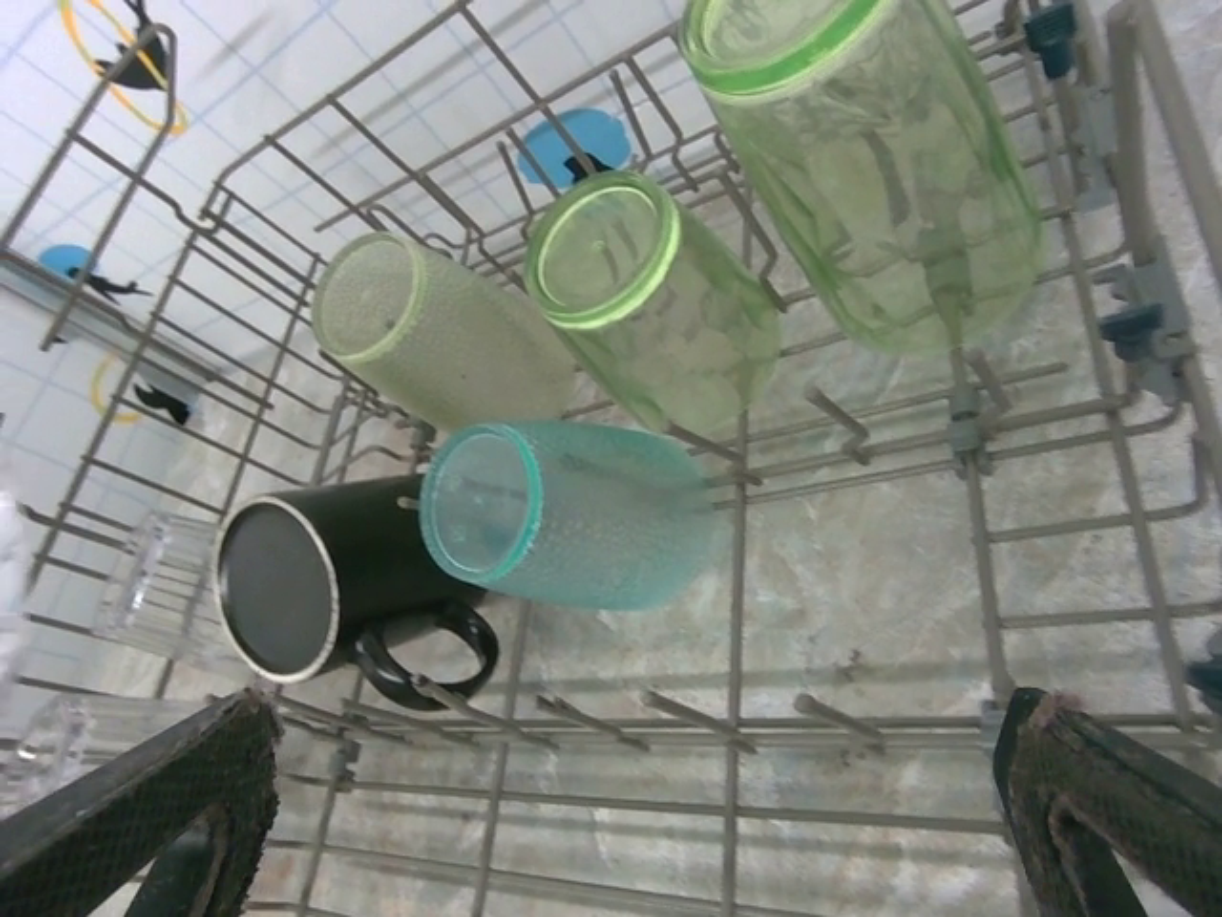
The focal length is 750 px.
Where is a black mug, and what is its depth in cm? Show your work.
Position in the image: (329, 581)
Opposite edges: (339, 486), (364, 674)
Size in the image = sqrt((364 - 339)^2 + (674 - 486)^2) = 190 px
Physical size: about 8.1 cm
Distance = focal length * physical size / size in the image = 750 * 8.1 / 190 = 32.0 cm
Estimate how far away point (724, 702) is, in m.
0.308
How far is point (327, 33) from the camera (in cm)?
47.3
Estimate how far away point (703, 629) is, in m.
0.327
